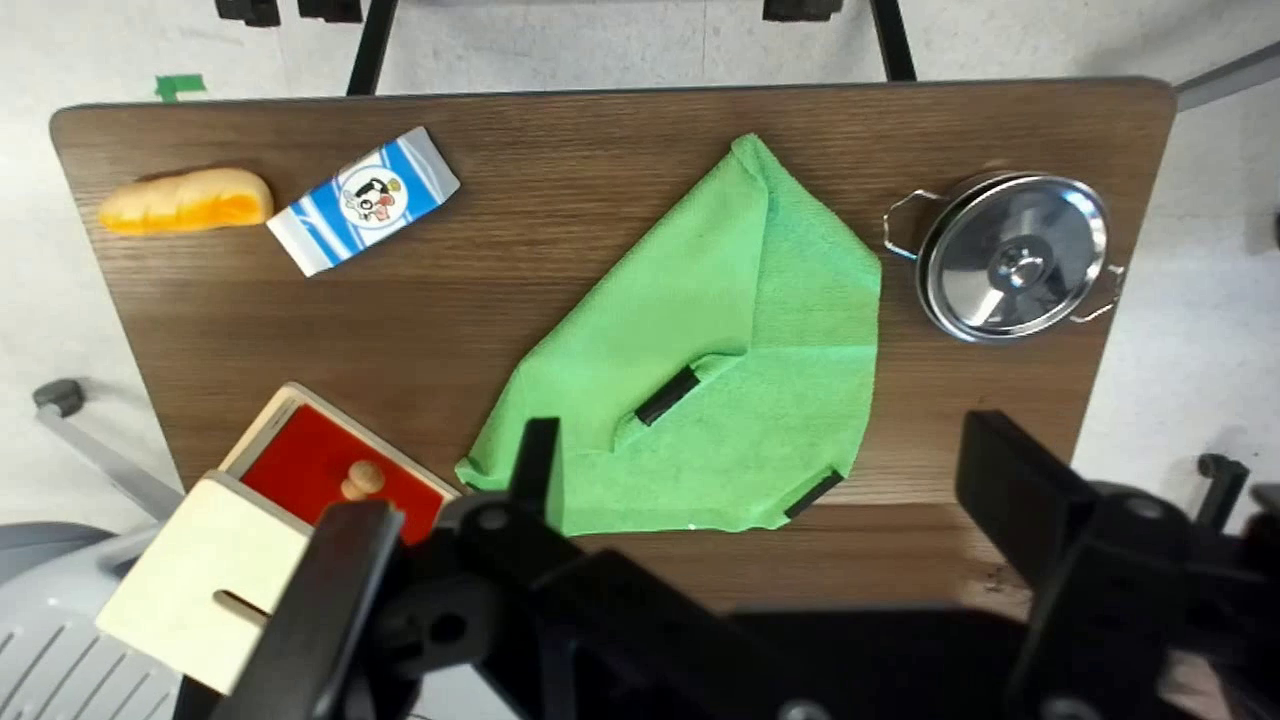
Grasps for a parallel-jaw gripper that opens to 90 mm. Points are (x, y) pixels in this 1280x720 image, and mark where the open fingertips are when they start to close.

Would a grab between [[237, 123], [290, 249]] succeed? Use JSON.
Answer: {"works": false, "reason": "off_balance"}

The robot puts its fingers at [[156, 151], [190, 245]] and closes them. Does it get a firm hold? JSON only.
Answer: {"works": true}

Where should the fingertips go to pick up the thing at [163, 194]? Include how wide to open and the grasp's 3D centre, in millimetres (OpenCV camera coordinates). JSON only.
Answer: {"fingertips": [[172, 154], [208, 240]], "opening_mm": 51, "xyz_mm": [-265, -97, 432]}

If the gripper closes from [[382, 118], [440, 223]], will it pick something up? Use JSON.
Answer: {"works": true}

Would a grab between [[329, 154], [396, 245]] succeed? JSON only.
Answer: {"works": true}

